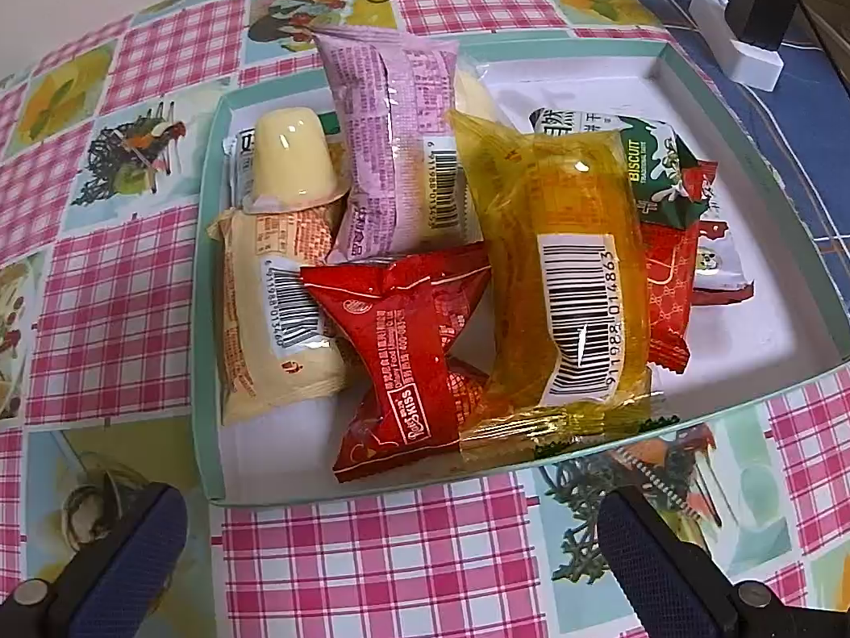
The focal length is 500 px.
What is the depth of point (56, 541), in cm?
18.6
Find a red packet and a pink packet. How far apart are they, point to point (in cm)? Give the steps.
Red packet: at (408, 310), depth ≈ 16.0 cm
Pink packet: at (389, 81), depth ≈ 16.2 cm
Offset across the image ≈ 8.4 cm
Depth offset = 16.2 - 16.0 = 0.2 cm
Total distance = √(offset across the image² + depth offset²) = √(8.4² + 0.2²) = 8.4 cm
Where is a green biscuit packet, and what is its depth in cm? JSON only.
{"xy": [659, 153], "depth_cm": 16.1}
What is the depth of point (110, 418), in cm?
21.0
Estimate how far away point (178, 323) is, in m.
0.227
